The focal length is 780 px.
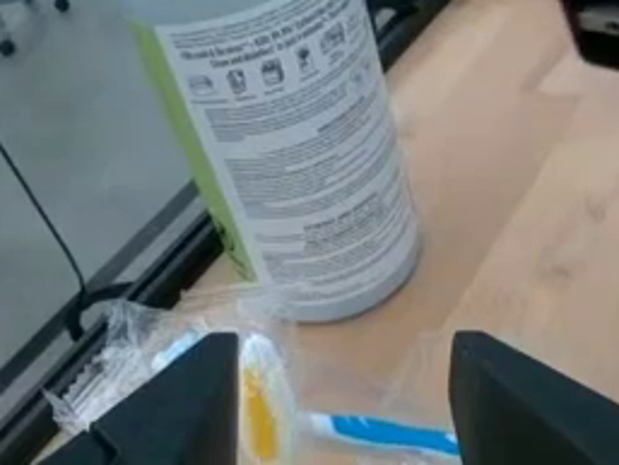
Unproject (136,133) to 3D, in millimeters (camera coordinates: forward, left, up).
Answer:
(2509, 567, 321)

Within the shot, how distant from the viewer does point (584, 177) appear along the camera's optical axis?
46.1 cm

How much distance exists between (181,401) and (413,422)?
0.969 ft

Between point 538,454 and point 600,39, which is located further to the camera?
point 600,39

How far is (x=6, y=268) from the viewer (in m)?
2.095

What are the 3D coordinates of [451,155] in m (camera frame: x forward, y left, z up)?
(0.509, -0.091, 0.050)

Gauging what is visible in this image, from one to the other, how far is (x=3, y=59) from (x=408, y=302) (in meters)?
3.330

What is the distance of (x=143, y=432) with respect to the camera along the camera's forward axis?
74 millimetres

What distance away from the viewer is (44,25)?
3.535m

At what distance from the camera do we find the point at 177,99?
348 millimetres

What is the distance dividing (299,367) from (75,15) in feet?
11.446

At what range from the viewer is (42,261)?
6.828ft

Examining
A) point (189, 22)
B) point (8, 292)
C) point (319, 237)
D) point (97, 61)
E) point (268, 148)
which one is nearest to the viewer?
point (189, 22)

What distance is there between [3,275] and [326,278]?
1.867 m

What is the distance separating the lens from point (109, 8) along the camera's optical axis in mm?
3526

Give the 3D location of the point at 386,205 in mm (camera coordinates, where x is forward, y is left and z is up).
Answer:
(396, -38, 13)

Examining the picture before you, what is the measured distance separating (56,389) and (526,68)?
0.384 metres

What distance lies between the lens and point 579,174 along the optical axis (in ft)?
1.523

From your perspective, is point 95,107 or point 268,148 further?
point 95,107

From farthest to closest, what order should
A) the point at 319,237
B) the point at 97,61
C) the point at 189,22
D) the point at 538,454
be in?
the point at 97,61
the point at 319,237
the point at 189,22
the point at 538,454

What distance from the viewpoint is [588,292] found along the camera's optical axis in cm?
39.4

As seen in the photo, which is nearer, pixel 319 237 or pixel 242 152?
pixel 242 152

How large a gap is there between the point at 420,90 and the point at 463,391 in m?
0.501
